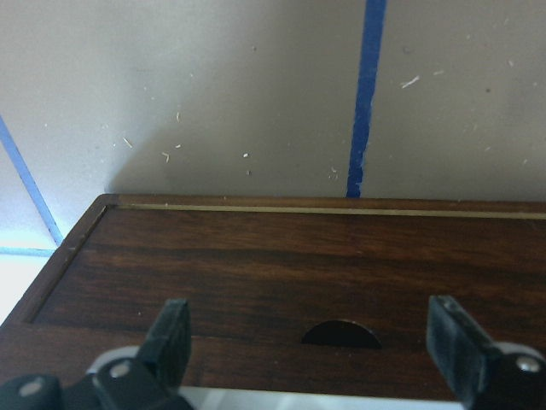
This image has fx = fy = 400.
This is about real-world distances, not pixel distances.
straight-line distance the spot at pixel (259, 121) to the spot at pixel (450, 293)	0.143 m
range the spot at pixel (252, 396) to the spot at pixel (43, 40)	0.219 m
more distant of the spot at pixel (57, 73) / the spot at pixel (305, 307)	the spot at pixel (57, 73)
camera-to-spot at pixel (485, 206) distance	0.250 m
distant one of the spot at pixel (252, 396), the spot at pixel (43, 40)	the spot at pixel (43, 40)
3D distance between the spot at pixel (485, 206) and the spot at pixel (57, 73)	0.274 m
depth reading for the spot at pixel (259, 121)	0.238 m
